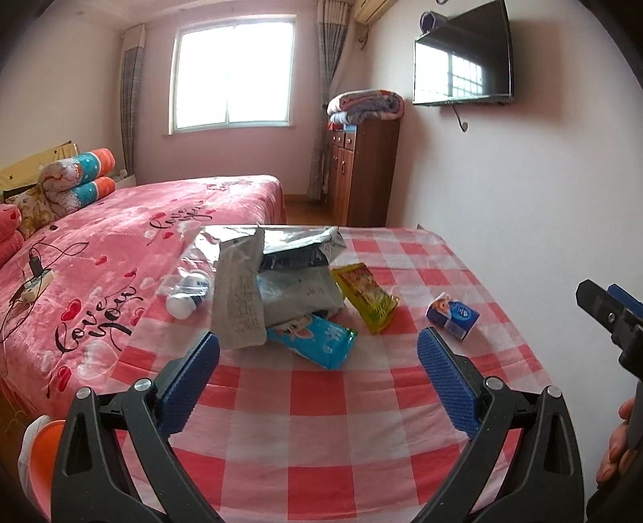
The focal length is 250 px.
Q: Estimate how far from the lens the spot at (324, 124) is.
A: 11 feet
B: 5 feet
C: 8 feet
A: C
Q: Is the spot at (327, 243) more in the foreground than the spot at (268, 53)?
A: No
B: Yes
A: B
Q: closer to camera: the spot at (203, 349) or the spot at (271, 186)?
A: the spot at (271, 186)
B: the spot at (203, 349)
A: B
Q: How far into the scene is the spot at (232, 131), counting from the camera?
A: 4 feet
B: 8 feet
A: B
